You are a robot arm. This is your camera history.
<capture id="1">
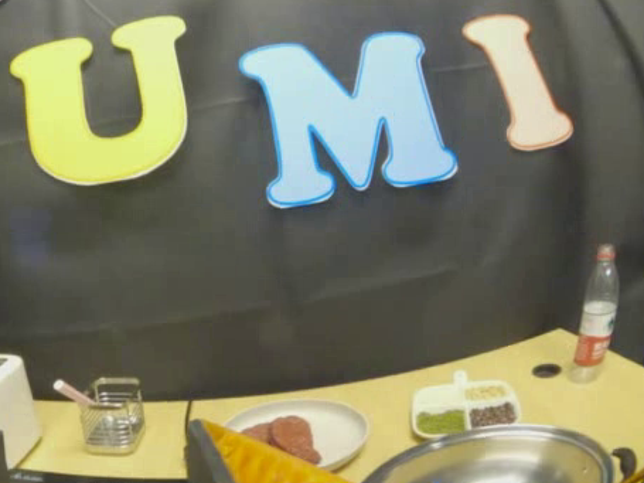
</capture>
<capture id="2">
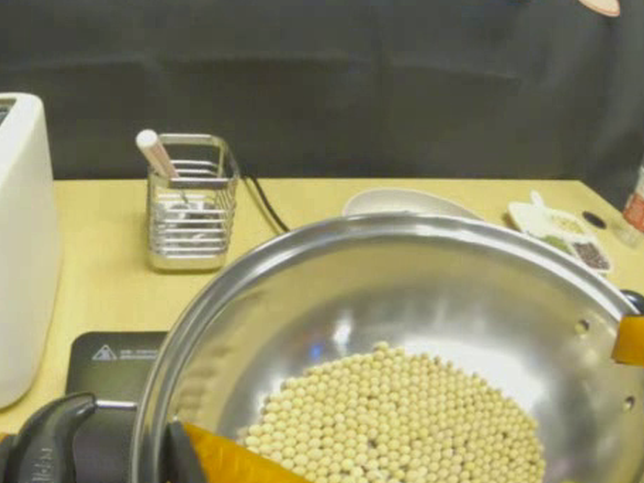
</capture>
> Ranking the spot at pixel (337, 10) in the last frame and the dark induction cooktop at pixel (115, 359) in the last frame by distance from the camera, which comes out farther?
the spot at pixel (337, 10) in the last frame
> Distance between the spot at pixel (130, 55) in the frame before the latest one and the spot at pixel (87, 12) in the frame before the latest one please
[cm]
~15.8 cm
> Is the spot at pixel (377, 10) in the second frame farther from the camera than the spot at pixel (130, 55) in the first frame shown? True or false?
false
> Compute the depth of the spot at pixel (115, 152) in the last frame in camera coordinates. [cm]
~52.1 cm
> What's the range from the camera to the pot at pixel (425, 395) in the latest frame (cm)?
~25.2 cm
